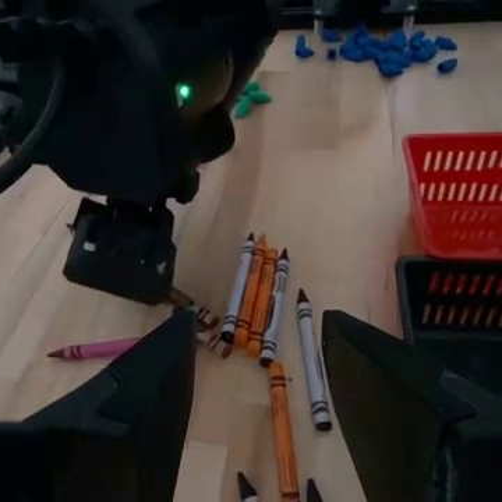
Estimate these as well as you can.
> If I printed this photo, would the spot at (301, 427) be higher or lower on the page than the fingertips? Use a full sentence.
The spot at (301, 427) is lower in the photo.
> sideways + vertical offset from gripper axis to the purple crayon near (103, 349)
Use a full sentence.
Aligning the claw with the purple crayon near (103, 349) in the gripper's own frame takes 0.09 m to the left and 0.10 m down.
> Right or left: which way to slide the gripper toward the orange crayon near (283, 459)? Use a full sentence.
Relative to the end effector, the orange crayon near (283, 459) falls on the right.
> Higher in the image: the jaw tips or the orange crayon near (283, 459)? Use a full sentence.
In the image, the jaw tips appear higher than the orange crayon near (283, 459).
